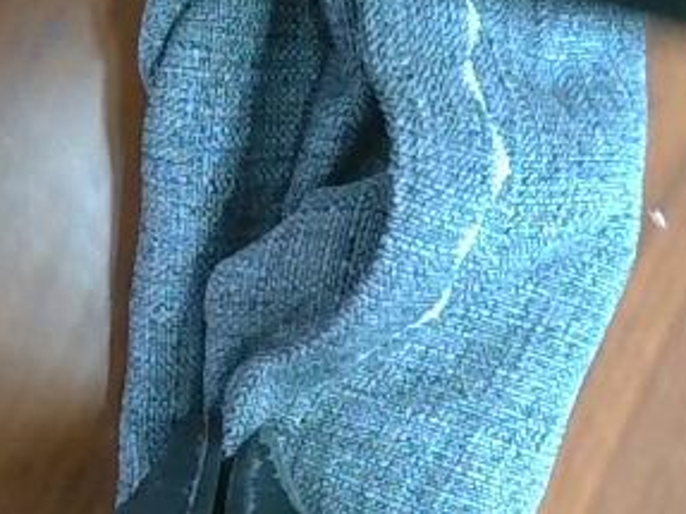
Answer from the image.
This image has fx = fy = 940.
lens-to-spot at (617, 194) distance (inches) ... 5.8
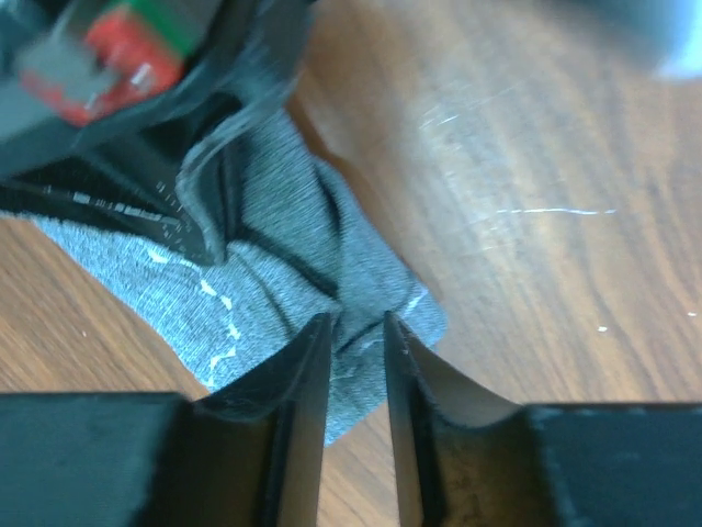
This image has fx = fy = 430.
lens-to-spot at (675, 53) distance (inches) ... 5.9
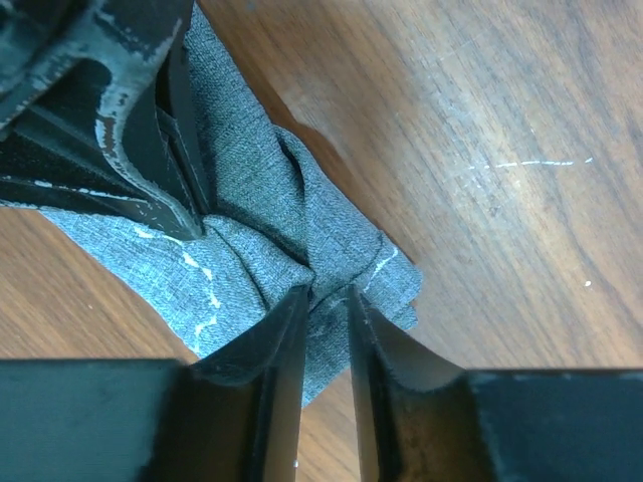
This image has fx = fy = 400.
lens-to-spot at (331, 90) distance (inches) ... 5.9
